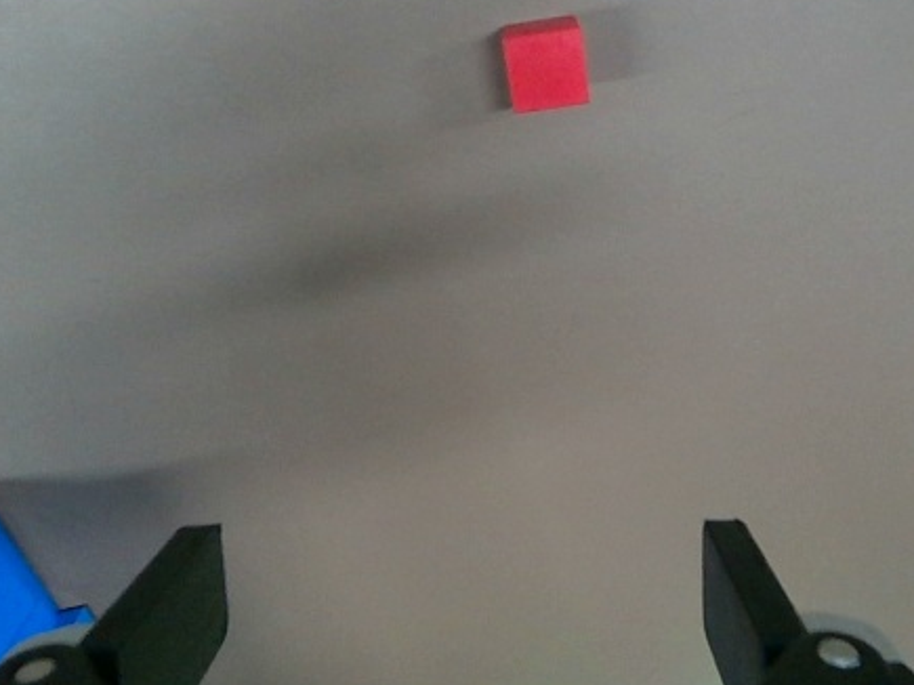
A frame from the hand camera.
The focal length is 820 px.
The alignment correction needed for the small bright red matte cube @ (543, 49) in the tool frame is 0.024 m to the right and 0.122 m up.
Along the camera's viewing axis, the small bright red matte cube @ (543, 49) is 0.366 m out.
